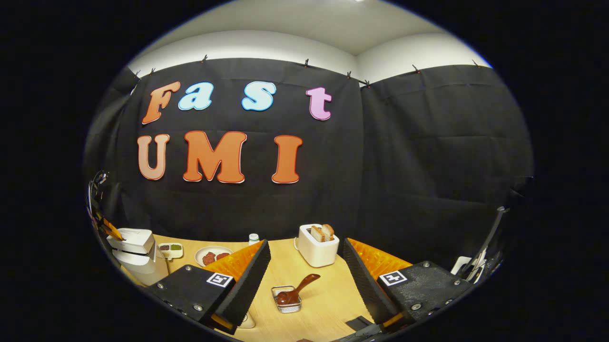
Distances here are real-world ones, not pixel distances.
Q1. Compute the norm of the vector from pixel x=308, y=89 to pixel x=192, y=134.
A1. 31.1 inches

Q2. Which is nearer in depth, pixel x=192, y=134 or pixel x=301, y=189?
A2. pixel x=192, y=134

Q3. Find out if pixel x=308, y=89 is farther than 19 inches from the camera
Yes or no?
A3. yes

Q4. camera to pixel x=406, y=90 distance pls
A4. 27.2 inches

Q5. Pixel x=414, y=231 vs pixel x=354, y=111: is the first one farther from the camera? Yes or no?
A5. no

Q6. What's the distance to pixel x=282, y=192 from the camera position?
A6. 34.3 inches

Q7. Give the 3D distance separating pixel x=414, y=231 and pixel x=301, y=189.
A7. 28.9 inches

